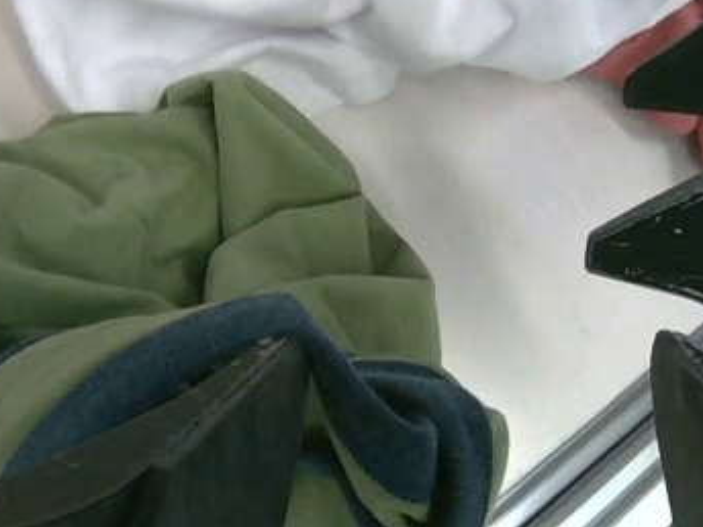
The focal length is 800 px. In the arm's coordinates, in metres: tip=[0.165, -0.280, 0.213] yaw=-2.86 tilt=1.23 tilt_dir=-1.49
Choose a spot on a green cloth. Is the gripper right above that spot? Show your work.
Green cloth: at (95, 229)
Spot straight below the gripper: (242, 433)
Error right in the image ≈ -0.065 m
Error up in the image ≈ 0.048 m
Image right, in the arm's axes = (cos(yaw), sin(yaw)) = (cos(-2.86), sin(-2.86)) = (-0.961, -0.278)
Image up, in the arm's axes = (-sin(yaw), cos(yaw)) = (0.278, -0.961)
Move = error right × image right + error up × image up = -0.065 × (-0.961, -0.278) + 0.048 × (0.278, -0.961) = (0.076, -0.028) m
Target = tip + move = (0.165, -0.280) + (0.076, -0.028) = (0.241, -0.308) m
Length of the move = √(0.076² + (-0.028)²) = 0.081 m
Lined up (within 0.02 m)? 0.081 ≥ 0.02, so no
